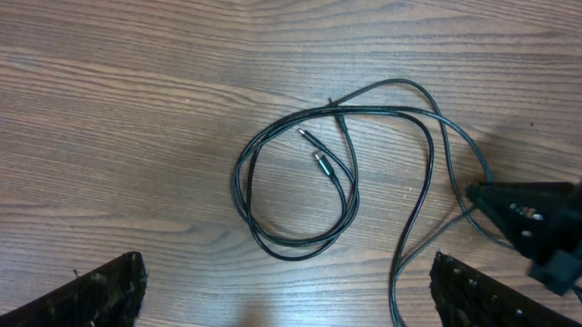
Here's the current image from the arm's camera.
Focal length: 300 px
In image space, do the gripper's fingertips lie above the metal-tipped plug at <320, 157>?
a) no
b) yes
a)
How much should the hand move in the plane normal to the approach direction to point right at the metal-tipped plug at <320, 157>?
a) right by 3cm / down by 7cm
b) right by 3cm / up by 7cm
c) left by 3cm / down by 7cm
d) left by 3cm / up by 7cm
a)
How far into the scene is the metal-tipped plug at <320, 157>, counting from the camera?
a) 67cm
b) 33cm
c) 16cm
b)
